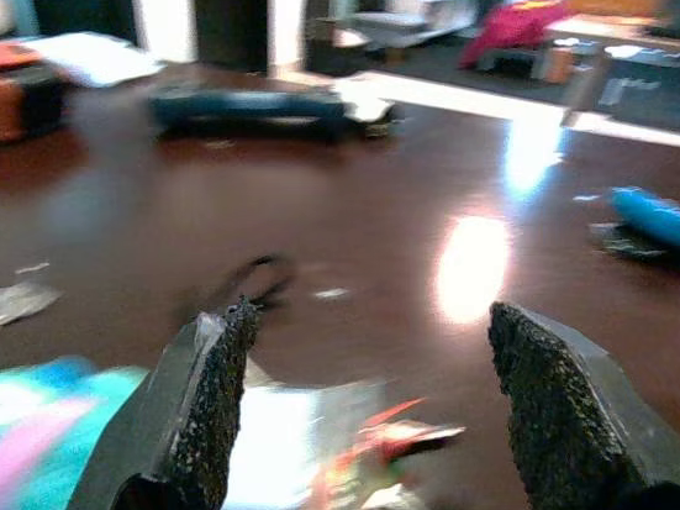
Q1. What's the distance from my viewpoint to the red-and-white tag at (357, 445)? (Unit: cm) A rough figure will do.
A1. It's about 20 centimeters away.

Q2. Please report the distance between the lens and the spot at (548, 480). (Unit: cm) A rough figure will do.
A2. Its depth is about 8 centimeters.

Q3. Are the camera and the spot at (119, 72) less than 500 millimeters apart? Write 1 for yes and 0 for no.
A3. 0

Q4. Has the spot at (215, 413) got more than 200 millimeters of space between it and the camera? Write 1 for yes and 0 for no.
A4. 0

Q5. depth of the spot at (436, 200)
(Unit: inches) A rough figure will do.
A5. Roughly 17 inches.

